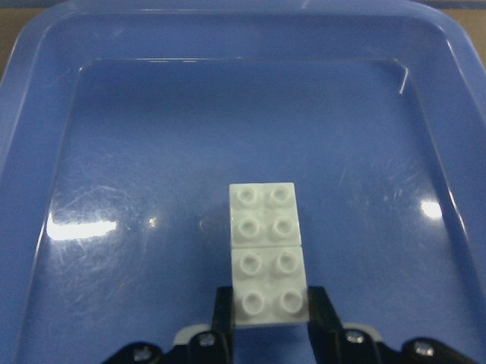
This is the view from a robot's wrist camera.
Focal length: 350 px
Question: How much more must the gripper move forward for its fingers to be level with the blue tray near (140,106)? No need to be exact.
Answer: 6 cm

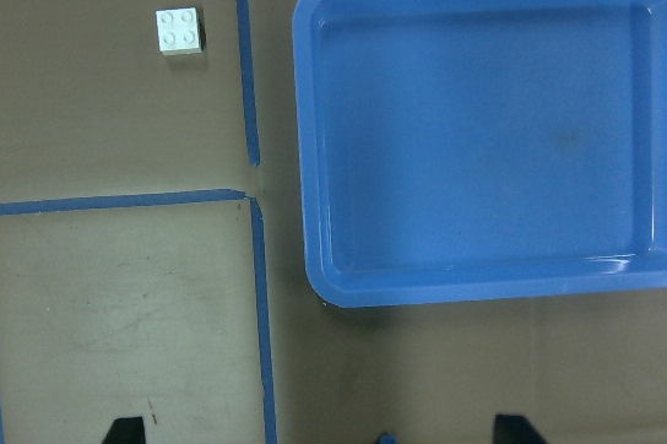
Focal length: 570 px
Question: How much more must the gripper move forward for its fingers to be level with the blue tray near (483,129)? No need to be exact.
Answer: 34 cm

